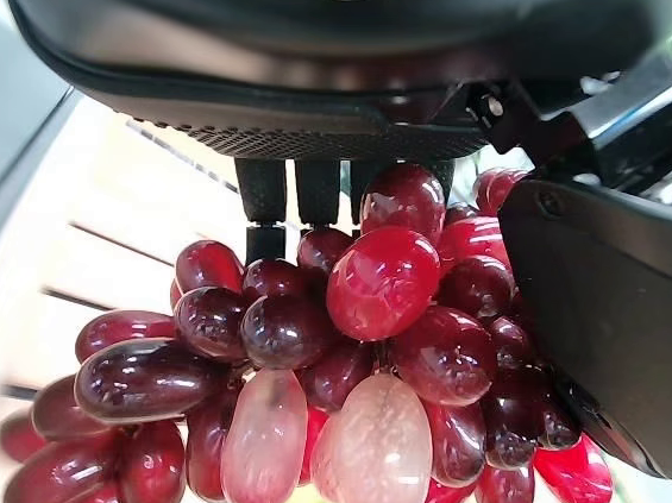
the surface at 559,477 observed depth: 10.3 centimetres
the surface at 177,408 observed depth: 8.4 centimetres
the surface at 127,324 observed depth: 9.8 centimetres
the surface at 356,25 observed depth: 4.4 centimetres
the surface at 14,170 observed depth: 27.3 centimetres
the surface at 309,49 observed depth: 4.6 centimetres
